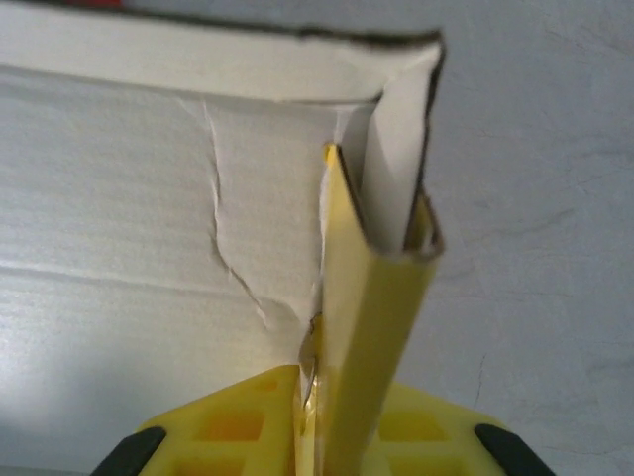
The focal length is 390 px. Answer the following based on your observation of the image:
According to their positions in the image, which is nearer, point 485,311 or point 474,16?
point 485,311

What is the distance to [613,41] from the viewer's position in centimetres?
33.3

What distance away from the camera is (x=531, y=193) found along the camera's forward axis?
0.319 metres

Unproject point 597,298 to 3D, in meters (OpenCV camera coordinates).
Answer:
(0.229, 0.048, 0.310)

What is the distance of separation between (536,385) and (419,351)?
0.312 ft

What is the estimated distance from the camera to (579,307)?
0.309 meters

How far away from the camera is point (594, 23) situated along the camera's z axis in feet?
1.098

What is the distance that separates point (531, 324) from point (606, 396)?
3.08 inches

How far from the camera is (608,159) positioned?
0.322 m

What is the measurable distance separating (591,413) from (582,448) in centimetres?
2.8

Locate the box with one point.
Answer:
(150, 198)

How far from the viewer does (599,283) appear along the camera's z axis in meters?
0.311

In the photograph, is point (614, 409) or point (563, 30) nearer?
point (614, 409)

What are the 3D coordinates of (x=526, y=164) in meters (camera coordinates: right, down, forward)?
(0.178, -0.062, 0.321)

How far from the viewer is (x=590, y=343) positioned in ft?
1.003

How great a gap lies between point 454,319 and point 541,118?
185 mm

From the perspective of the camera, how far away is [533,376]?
0.993ft
